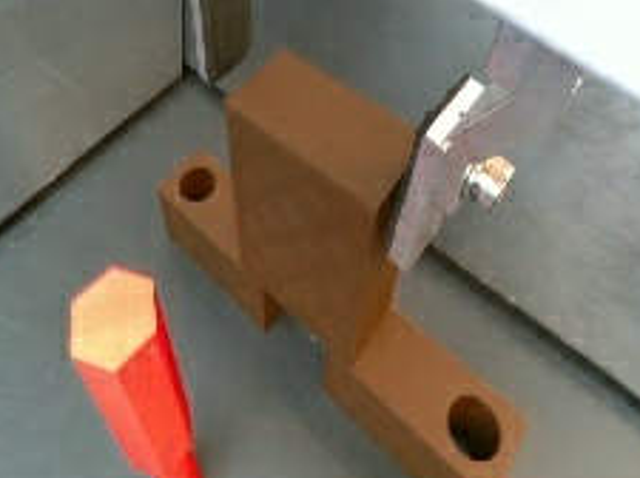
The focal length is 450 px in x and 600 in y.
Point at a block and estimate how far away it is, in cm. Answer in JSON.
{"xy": [120, 351], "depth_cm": 10.3}
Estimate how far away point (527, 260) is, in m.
0.213
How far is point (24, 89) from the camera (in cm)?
25.7
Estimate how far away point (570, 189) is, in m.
0.205
